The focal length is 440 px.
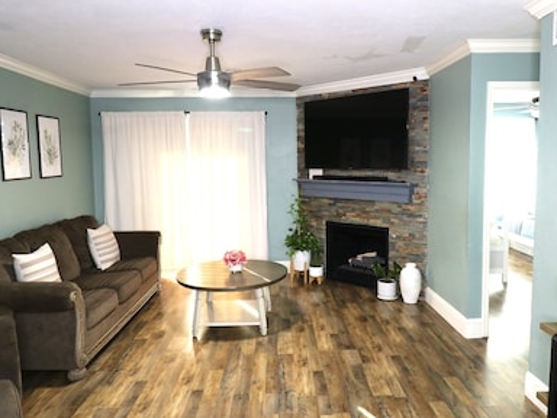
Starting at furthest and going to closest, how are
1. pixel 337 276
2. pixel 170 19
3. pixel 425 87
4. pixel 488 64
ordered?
pixel 337 276
pixel 425 87
pixel 488 64
pixel 170 19

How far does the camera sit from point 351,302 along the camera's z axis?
473cm

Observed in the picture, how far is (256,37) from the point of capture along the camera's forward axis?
10.8ft

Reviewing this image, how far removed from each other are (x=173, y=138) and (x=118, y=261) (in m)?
1.79

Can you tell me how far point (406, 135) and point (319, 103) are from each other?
1.29m

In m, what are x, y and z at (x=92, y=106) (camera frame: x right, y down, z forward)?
(-2.44, -1.35, 5.83)

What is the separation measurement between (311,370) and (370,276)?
2.14 meters

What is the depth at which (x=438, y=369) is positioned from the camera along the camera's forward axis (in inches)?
126

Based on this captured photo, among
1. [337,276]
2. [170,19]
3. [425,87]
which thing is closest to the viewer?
[170,19]

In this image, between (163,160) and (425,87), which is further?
(163,160)

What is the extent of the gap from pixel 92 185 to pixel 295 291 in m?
3.03

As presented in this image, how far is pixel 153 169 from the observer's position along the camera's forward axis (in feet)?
19.0

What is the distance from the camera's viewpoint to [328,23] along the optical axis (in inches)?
118

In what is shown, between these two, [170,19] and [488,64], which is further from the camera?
[488,64]

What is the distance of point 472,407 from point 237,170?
13.1 feet

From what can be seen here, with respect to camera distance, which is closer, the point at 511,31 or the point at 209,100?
the point at 511,31

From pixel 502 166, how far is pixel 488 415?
20.1ft

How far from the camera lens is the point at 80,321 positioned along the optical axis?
310 centimetres

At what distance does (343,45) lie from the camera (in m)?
3.56

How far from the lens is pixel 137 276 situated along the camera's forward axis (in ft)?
14.1

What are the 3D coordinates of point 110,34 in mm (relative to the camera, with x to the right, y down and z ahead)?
(-1217, -1277, 3215)

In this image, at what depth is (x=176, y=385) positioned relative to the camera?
3088mm

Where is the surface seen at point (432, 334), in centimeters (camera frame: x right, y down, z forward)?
(136, 110, 380)
